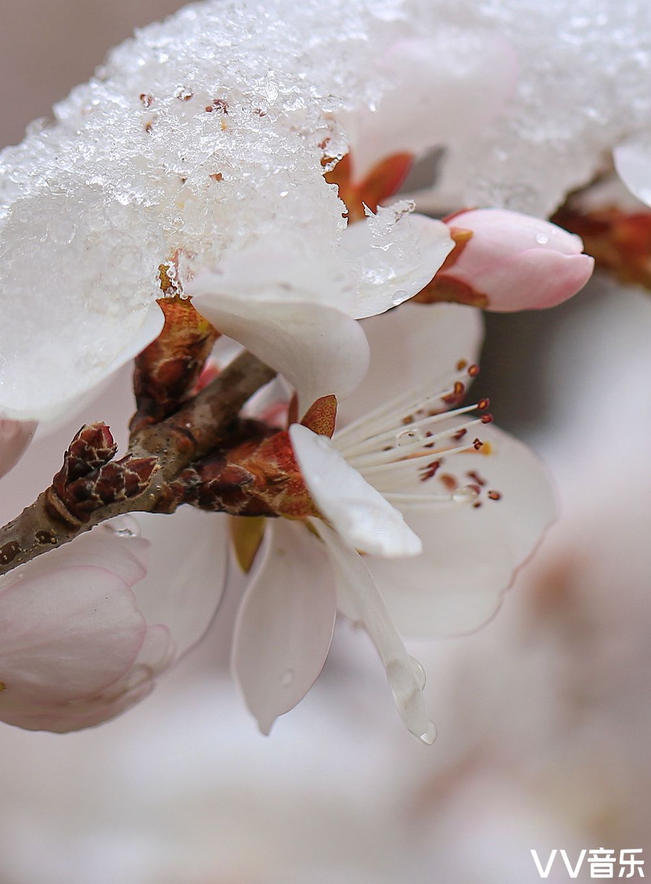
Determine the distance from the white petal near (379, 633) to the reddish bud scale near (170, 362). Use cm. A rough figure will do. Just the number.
2
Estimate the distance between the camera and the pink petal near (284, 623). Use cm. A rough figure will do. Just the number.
7
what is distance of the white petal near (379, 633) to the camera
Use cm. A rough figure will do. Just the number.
7
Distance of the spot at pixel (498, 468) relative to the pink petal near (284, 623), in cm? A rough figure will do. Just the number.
2
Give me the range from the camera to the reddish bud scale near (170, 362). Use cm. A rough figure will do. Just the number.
7
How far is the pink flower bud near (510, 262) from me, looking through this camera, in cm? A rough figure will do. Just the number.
7
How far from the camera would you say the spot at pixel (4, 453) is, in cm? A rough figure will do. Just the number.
7
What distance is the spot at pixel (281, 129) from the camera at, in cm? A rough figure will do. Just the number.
7
